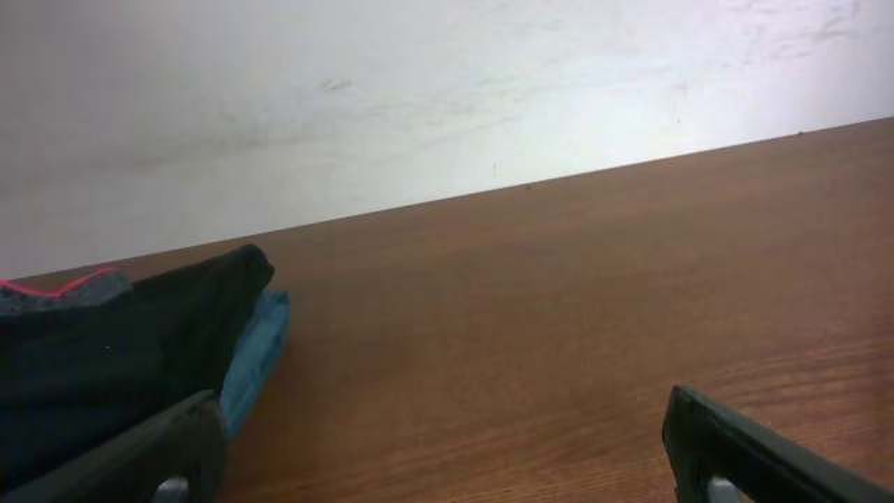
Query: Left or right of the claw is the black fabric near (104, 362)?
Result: Left.
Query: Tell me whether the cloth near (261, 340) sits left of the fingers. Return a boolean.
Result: true
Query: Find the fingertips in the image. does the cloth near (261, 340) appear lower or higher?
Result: The cloth near (261, 340) is higher in the image.
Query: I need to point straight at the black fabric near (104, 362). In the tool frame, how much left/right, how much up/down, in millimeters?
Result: The gripper should go 179 millimeters to the left and 82 millimeters down.
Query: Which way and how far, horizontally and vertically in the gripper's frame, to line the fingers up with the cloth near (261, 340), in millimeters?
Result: Aligning the claw with the cloth near (261, 340) in the gripper frame takes 150 millimeters to the left and 152 millimeters down.
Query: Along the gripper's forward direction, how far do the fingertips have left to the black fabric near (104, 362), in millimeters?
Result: About 114 millimeters along the axis.
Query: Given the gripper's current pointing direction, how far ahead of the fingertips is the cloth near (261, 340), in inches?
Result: That'd be 8.9 inches.
